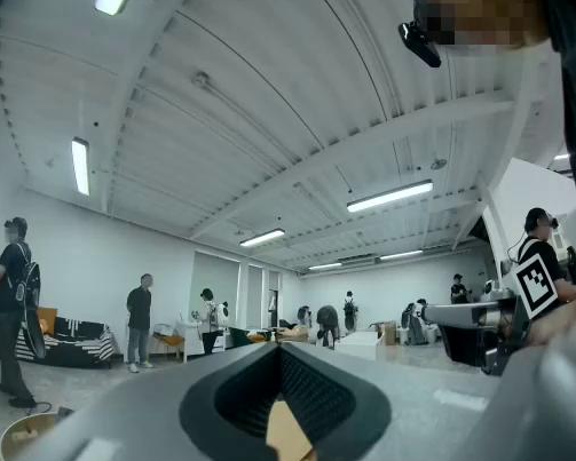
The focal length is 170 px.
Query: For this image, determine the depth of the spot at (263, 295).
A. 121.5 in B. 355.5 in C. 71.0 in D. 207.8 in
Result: D.
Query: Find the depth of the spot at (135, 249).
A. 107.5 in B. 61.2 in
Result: A.
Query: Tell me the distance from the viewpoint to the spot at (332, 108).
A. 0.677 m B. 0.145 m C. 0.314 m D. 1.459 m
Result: D.
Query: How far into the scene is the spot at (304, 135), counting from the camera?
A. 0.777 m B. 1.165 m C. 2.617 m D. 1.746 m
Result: D.
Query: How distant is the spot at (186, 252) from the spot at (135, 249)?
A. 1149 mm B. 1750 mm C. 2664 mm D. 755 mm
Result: A.
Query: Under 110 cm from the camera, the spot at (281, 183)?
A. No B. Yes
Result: A.
